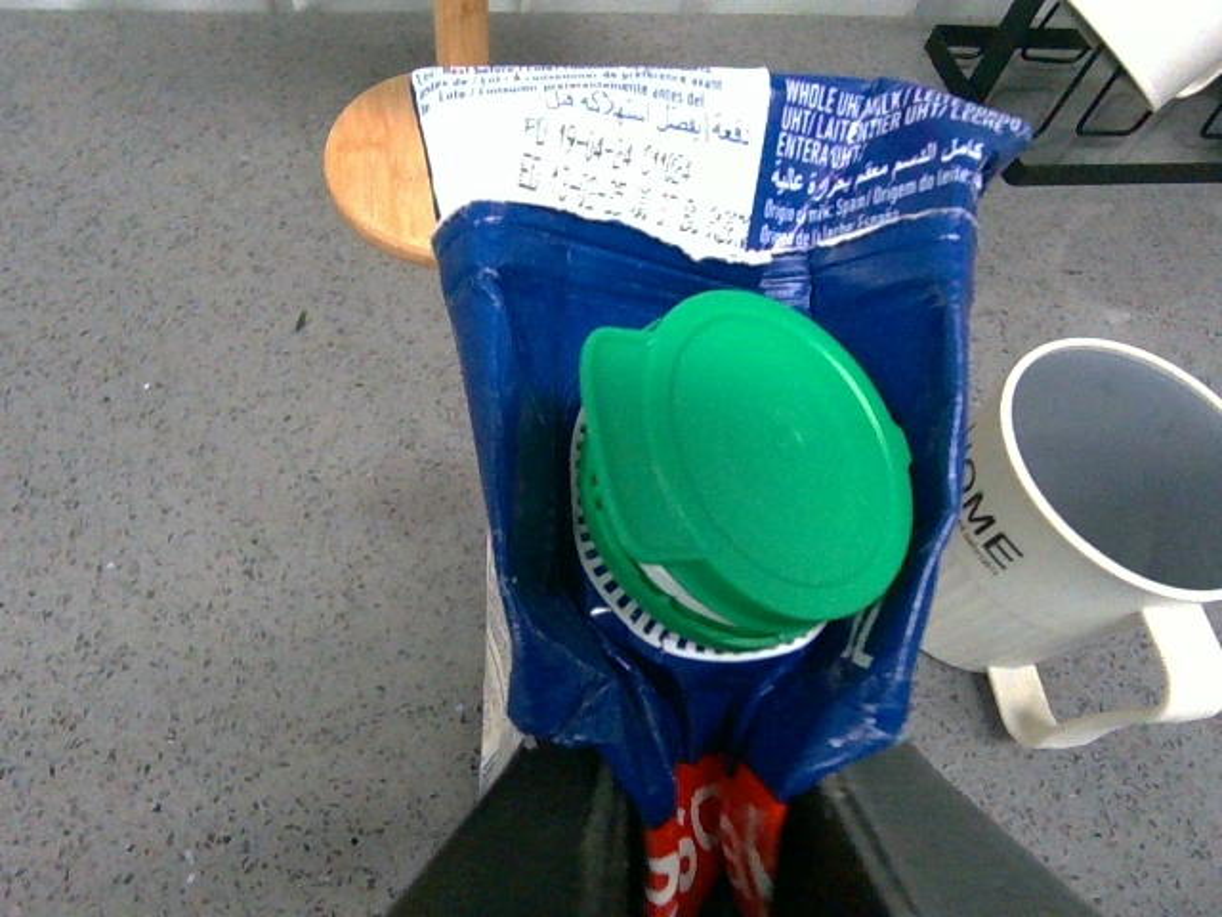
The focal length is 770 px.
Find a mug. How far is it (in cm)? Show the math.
Location: (1100, 440)
Opposite edges: (1072, 339), (1072, 746)
Span in pixels = 746 - 339 = 407 px
Actual span ~ 12.6 cm
Distance = focal length * actual span / span in pixels = 770 * 12.6 / 407 = 23.8 cm
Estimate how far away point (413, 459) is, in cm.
28.9
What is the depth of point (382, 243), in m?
0.335
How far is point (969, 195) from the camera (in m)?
0.080
